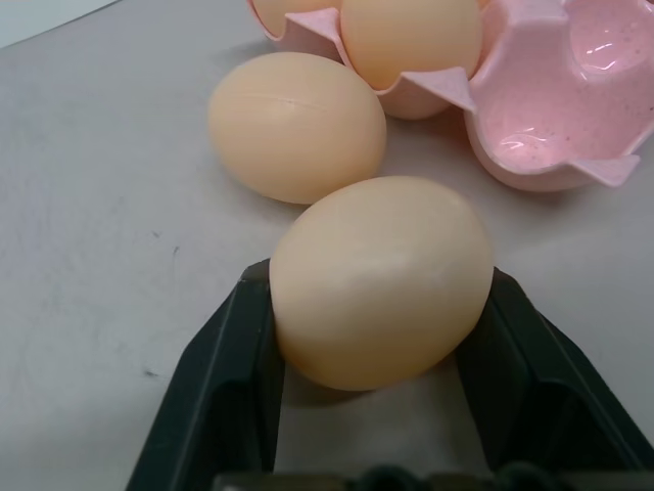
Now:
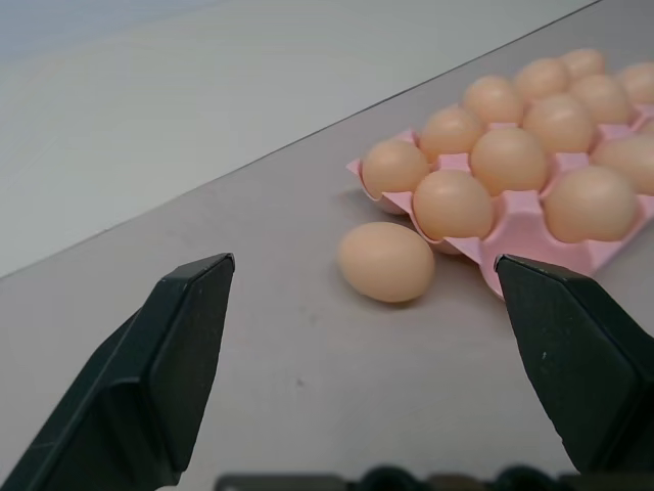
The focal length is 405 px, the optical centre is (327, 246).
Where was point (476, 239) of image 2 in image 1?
[461, 71]
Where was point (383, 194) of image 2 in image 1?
[288, 18]
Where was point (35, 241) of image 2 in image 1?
out of view
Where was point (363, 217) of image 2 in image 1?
hidden
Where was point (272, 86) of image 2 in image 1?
out of view
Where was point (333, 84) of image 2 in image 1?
out of view
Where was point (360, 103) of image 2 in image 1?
out of view
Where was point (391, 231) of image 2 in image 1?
[300, 61]
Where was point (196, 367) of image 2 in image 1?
on the gripper
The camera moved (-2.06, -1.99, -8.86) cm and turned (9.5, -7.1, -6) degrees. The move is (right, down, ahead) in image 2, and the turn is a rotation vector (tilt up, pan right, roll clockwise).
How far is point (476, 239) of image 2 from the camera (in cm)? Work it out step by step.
Same point in image 1: (461, 71)
Lens distortion: small
Corrected for the turn = (461, 71) rotated by (-9.5, 7.1, 6) degrees = (525, 156)
Shift in y = 156 - 239 = -83 px
Pixels from centre = 156 - 246 = -90 px
Depth = (focal length × move down - pixels from centre × move ahead) / shift = (405 × (-1.99) - (-90) × (-8.86)) / (-83) = (-805.95 - 797.4) / (-83) = -1603.35 / (-83) = 19.3 cm
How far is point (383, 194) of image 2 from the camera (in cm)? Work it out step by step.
Same point in image 1: (288, 18)
Lens distortion: small
Corrected for the turn = (288, 18) rotated by (-9.5, 7.1, 6) degrees = (358, 100)
Shift in y = 100 - 194 = -94 px
Pixels from centre = 100 - 246 = -146 px
Depth = (focal length × move down - pixels from centre × move ahead) / shift = (405 × (-1.99) - (-146) × (-8.86)) / (-94) = (-805.95 - 1293.56) / (-94) = -2099.51 / (-94) = 22.3 cm
